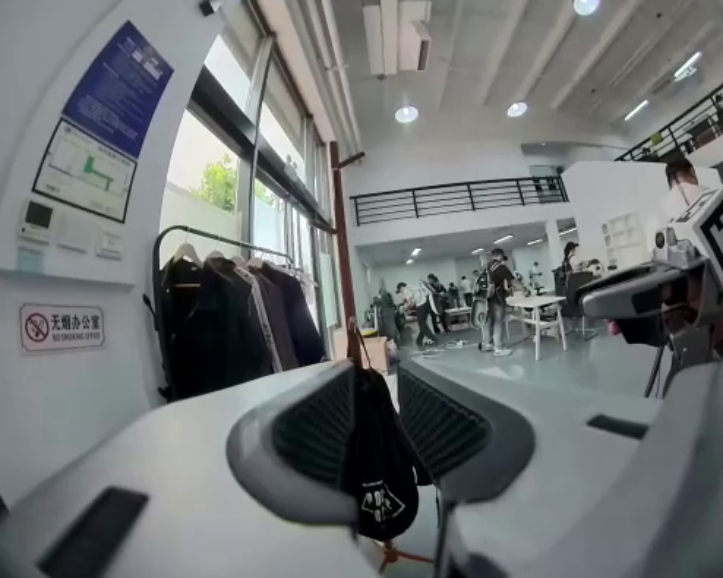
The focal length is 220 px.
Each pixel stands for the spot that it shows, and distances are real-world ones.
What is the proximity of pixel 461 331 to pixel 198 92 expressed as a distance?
5.264 metres

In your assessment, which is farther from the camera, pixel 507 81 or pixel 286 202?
pixel 507 81

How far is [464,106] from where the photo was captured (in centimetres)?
415.8

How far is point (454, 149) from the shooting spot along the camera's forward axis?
4.621 meters

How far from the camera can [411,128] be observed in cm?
466.0

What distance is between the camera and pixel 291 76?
2386 millimetres

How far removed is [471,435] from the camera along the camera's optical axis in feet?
0.178

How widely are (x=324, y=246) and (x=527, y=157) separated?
19.284 feet

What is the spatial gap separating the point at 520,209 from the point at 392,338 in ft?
14.600

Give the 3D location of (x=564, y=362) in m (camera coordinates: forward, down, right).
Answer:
(2.017, 0.954, 2.343)

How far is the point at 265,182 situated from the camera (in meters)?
1.923

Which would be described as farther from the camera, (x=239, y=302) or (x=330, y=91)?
(x=330, y=91)

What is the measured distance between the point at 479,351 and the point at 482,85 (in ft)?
19.154

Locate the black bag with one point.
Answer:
[381,486]

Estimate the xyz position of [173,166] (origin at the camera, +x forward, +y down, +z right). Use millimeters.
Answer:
(915, -645, -1075)

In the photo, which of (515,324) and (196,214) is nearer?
(196,214)

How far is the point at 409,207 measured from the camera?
4961 millimetres

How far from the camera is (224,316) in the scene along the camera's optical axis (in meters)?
0.655
